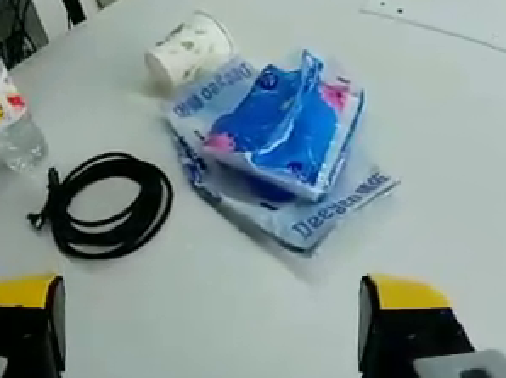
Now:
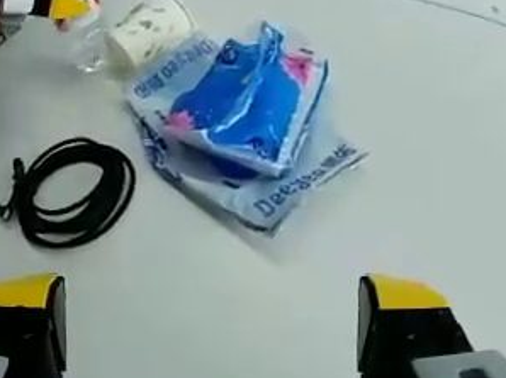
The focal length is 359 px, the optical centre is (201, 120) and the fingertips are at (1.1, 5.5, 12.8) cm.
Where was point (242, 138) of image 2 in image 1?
[282, 162]
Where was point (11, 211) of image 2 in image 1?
[43, 219]
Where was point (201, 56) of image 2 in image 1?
[240, 80]
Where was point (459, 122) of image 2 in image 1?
[485, 154]
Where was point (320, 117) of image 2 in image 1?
[356, 145]
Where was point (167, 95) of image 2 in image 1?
[206, 116]
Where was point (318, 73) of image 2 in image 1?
[354, 102]
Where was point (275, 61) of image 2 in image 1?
[315, 89]
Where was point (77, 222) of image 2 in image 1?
[112, 235]
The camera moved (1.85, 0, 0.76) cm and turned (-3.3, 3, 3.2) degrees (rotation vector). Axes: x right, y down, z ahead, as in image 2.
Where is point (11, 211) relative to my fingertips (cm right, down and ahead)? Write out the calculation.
Match in image 1: (43, 219)
Lens distortion: too large to triangulate
Depth by eye ≈ 27.4 cm
Right of the camera ≈ -16.6 cm
Down from the camera ≈ 7.9 cm
From the fingertips = (right, down, depth) − fingertips = (-16.6, 7.9, 27.4) − (1.1, 5.5, 12.8) = (-17.7, 2.4, 14.6) cm
Between the fingers? no
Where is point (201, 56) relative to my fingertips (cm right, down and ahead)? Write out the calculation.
Match in image 1: (240, 80)
Lens distortion: too large to triangulate
Depth by eye ≈ 34.9 cm
Right of the camera = (x − centre x) × depth / focal length = (201 − 201) × 34.9 / 359 = 0.0 cm
Down from the camera = (y − centre y) × depth / focal length = (56 − 120) × 34.9 / 359 = -6.2 cm
From the fingertips = (right, down, depth) − fingertips = (0.0, -6.2, 34.9) − (1.1, 5.5, 12.8) = (-1.1, -11.7, 22.1) cm
Between the fingers? no
